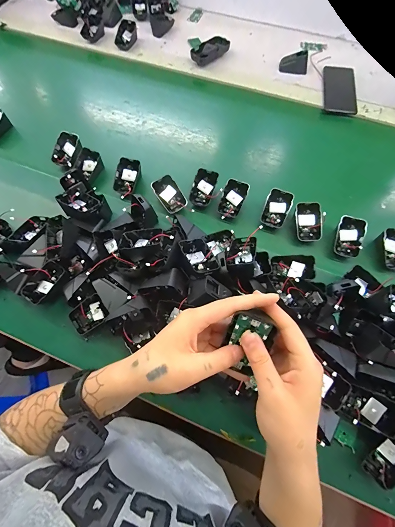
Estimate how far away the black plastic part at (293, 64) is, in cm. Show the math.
Edges: (279, 63), (307, 62)
Actual size: about 7.0 cm
Size in the image = sqrt((307 - 279)^2 + (63 - 62)^2) = 28 px
Focal length: about 260 px
Distance = focal length * actual size / size in the image = 260 * 7.0 / 28 = 65.0 cm
